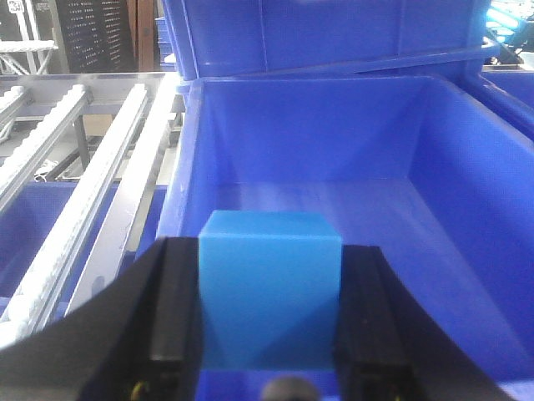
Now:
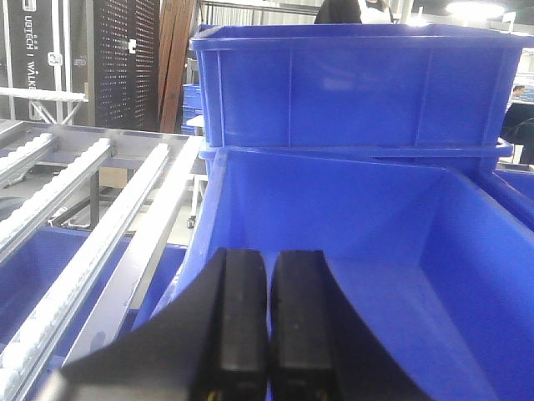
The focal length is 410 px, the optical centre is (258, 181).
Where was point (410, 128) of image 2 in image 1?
[391, 36]
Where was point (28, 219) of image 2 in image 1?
[12, 176]
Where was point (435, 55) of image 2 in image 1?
out of view
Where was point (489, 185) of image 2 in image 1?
[475, 88]
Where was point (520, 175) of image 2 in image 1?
[507, 75]
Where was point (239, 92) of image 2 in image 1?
[207, 16]
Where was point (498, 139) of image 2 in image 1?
[483, 38]
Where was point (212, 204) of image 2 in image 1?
[190, 139]
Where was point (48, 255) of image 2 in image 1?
[43, 209]
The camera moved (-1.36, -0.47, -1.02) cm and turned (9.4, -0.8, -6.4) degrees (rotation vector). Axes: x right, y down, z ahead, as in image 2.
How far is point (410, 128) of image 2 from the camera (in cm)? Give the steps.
Same point in image 1: (391, 36)
Lens distortion: small
Corrected for the turn = (391, 36) rotated by (-9.4, 0.8, 6.4) degrees = (403, 123)
Parallax in x = 403 - 410 = -7 px, too small to triangulate
Estimated depth: about 61.8 cm
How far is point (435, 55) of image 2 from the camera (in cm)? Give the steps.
Same point in image 1: out of view, so can't triangulate
Estimated depth: about 57.4 cm
